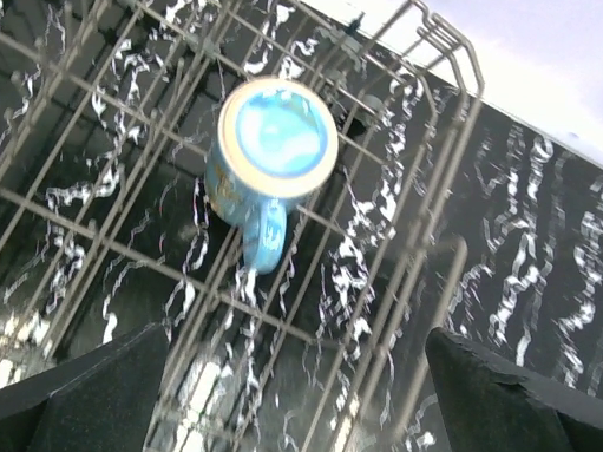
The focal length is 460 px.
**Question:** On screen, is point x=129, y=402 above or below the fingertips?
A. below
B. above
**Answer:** A

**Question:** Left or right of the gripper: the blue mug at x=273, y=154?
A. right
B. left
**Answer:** B

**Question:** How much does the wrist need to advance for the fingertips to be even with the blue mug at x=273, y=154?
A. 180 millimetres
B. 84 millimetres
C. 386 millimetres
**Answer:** A

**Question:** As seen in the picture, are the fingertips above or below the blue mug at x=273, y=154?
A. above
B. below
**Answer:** B

